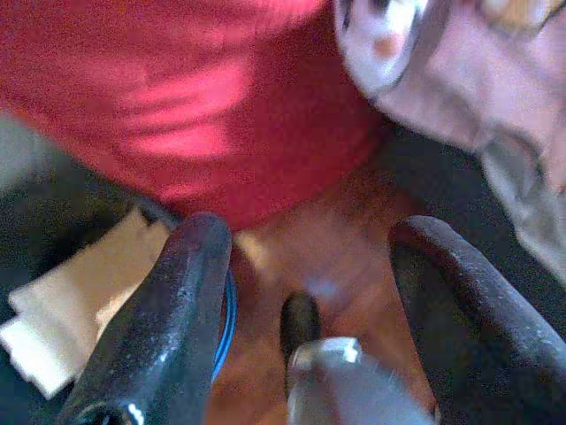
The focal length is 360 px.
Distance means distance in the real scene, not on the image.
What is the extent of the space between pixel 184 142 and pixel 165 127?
1.20 inches

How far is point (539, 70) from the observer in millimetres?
247

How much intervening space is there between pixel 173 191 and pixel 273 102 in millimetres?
141

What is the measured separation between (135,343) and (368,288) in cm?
63.1

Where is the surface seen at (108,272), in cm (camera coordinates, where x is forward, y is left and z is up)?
(50.5, 24.7, -8.4)

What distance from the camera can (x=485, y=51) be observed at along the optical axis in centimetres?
25.3

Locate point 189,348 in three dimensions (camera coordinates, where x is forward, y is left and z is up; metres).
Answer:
(0.061, 0.016, -0.023)

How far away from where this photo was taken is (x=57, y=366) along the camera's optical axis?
0.46 metres

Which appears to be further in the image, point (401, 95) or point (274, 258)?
point (274, 258)

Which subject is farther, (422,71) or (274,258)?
(274,258)

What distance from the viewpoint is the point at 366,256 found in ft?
2.16

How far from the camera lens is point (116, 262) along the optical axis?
1.655 ft

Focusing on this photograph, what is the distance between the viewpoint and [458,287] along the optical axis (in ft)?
0.22

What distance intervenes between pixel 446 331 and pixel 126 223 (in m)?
0.50

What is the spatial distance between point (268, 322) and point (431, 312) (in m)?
0.60

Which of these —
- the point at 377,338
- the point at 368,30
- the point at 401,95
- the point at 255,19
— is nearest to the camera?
the point at 255,19

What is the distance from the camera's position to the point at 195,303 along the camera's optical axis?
6.5cm

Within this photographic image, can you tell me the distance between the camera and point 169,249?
77 mm

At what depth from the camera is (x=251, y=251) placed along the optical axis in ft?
2.19

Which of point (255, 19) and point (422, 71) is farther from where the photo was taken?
point (422, 71)

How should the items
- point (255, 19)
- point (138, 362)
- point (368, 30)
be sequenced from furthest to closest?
point (368, 30)
point (255, 19)
point (138, 362)

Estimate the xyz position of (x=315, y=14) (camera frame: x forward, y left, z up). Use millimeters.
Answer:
(247, -24, 139)

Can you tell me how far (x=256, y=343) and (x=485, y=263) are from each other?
617mm
